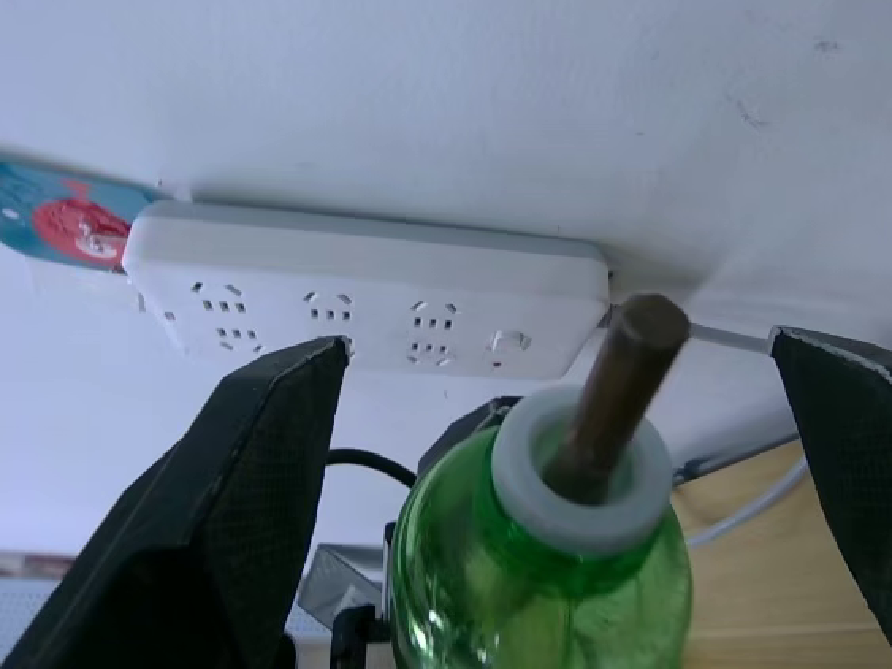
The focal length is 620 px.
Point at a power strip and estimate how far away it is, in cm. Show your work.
Pixel: (241, 281)
Opposite edges: (129, 275), (601, 318)
Apparent size = sqrt((601 - 129)^2 + (318 - 275)^2) = 474 px
Real size: about 16.9 cm
Depth = focal length * real size / apparent size = 620 * 16.9 / 474 = 22.1 cm
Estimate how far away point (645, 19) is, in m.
0.17
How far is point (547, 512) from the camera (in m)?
0.07
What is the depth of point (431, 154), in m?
0.21
